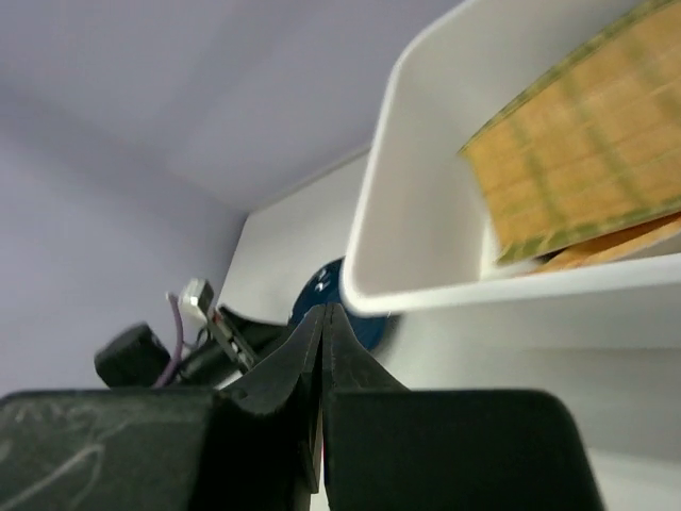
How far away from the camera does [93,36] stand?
659 mm

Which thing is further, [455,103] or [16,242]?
[16,242]

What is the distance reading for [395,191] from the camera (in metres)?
0.34

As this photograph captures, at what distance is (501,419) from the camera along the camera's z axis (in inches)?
1.25

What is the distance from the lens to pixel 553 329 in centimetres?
28.3

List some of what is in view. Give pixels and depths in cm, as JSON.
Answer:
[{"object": "woven-pattern plate", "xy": [575, 149], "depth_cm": 28.3}]

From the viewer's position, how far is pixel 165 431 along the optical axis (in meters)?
0.03

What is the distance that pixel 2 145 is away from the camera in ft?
2.44

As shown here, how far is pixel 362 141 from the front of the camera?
741 millimetres

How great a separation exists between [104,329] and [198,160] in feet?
1.29

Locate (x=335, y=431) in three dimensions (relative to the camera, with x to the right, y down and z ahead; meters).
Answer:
(-0.001, 0.013, 0.032)

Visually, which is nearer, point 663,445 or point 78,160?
point 663,445

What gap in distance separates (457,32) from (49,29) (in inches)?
26.13

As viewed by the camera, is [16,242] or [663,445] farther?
[16,242]

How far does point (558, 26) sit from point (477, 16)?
0.07 meters

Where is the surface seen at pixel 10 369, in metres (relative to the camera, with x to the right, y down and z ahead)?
(-0.564, 0.189, 0.705)

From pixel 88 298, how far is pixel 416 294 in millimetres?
768

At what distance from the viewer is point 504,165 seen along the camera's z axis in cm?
30.6
